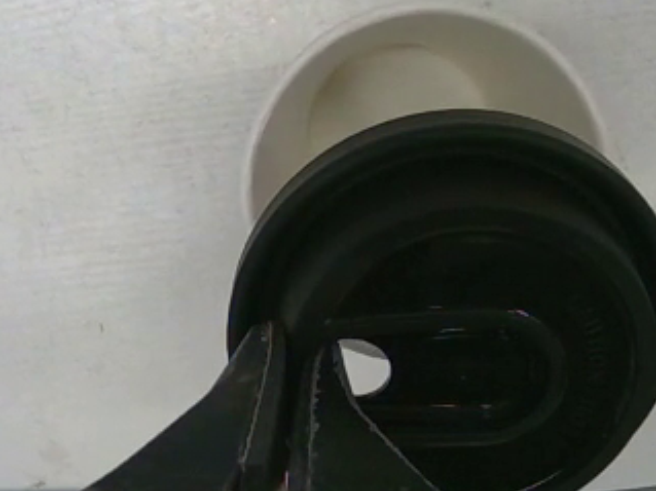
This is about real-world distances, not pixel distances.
Find the distance between point (313, 383) and point (342, 97). Answer in a sentence. A straight line from point (313, 383) to point (342, 97) would be 17.6 centimeters long.
From the camera, how far is point (537, 208)? Tell me briefly. In camera coordinates, point (537, 208) has a depth of 13.6 centimeters.
Where along the depth axis is point (535, 54), counting from the camera? Tell me briefly. The distance from the camera to point (535, 54) is 26.6 centimeters.
What depth does the camera see point (9, 354) at? Tell me briefly. Point (9, 354) appears at a camera distance of 30.6 centimeters.
Has point (319, 321) got more than 6 centimeters of space between it and the camera? Yes.
Tell me the distance between point (537, 208) and point (9, 354). Tell me briefly. Point (537, 208) and point (9, 354) are 23.6 centimeters apart.
distance camera point (342, 97)
Tell me briefly. The depth of point (342, 97) is 27.6 centimeters.
